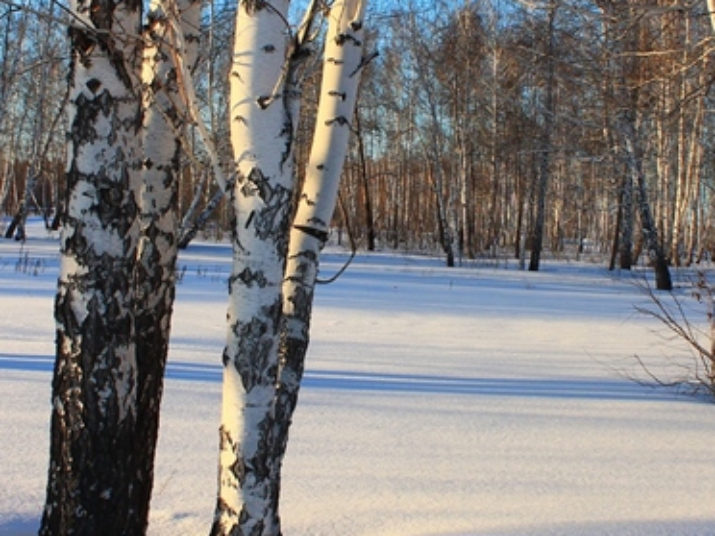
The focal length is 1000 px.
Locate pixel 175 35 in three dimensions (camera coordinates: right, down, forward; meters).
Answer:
(-0.56, -0.72, 3.10)

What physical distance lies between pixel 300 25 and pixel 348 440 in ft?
9.43

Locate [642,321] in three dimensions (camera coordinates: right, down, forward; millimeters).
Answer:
(3788, 703, 13132)

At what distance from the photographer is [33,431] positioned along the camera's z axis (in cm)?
531

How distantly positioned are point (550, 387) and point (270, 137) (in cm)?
497

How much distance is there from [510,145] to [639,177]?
5404 mm

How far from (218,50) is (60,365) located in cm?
125

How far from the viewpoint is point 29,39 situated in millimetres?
26766

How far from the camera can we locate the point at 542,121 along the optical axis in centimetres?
2487

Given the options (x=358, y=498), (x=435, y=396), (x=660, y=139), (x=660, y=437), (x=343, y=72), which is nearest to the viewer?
(x=343, y=72)

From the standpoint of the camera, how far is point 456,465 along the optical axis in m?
4.79

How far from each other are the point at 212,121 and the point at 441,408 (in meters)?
2.82

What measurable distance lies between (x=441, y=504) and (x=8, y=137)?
31235 mm

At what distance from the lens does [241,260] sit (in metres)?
2.96

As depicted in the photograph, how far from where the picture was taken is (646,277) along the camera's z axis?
22743 millimetres

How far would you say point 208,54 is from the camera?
12.5ft

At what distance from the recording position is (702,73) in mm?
9909

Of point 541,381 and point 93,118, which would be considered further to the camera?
point 541,381

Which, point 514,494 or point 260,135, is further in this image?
point 514,494

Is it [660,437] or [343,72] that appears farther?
[660,437]

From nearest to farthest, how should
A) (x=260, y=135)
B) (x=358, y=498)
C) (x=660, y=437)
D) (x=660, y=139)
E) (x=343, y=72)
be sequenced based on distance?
(x=260, y=135), (x=343, y=72), (x=358, y=498), (x=660, y=437), (x=660, y=139)

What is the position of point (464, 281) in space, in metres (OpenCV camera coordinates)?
(2.02, 0.23, 18.75)

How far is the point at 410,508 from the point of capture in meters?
4.07
